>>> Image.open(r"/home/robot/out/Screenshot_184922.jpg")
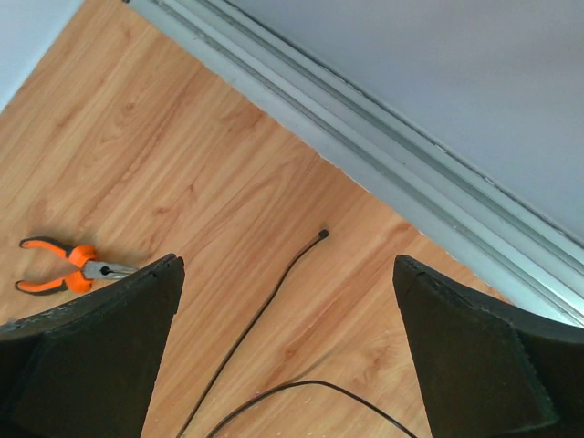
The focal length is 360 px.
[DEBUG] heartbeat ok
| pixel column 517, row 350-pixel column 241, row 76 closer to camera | Pixel column 517, row 350. |
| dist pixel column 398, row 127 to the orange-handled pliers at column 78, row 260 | 340 mm. |
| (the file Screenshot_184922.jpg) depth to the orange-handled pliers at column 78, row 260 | 343 mm. |
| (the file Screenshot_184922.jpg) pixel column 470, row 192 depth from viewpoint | 321 mm. |
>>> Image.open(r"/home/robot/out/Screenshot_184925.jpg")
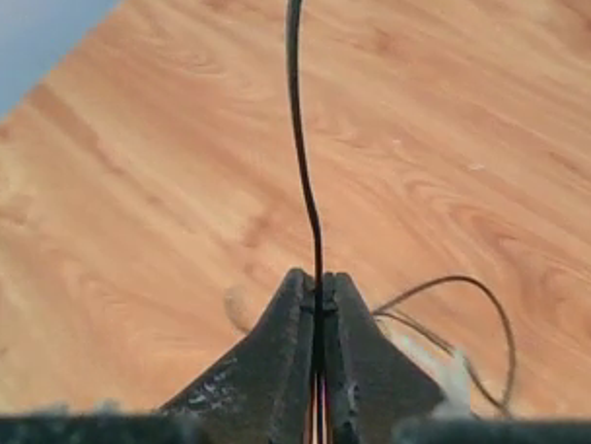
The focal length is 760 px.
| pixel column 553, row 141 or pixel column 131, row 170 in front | Pixel column 553, row 141. |
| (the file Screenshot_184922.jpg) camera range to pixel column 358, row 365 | 281 mm. |
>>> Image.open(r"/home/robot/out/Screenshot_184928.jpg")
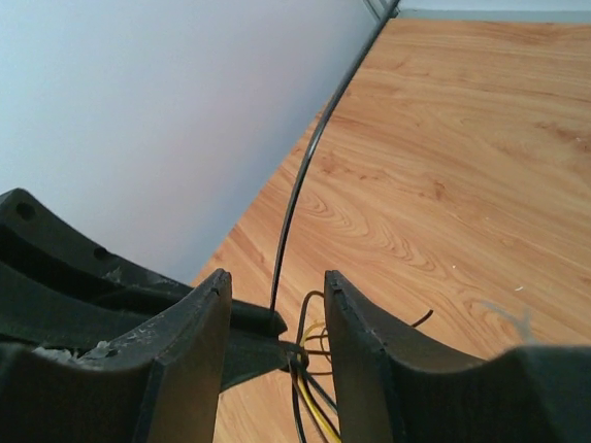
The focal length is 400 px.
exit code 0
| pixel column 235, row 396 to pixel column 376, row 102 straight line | 463 mm. |
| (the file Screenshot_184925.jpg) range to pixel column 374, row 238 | 518 mm. |
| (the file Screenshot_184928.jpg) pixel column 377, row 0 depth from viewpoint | 691 mm. |
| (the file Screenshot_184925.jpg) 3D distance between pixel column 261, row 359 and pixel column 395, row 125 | 472 mm. |
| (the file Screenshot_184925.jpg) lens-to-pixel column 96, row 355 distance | 559 mm. |
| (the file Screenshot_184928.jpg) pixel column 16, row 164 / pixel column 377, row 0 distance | 617 mm. |
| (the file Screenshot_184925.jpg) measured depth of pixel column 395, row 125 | 557 mm. |
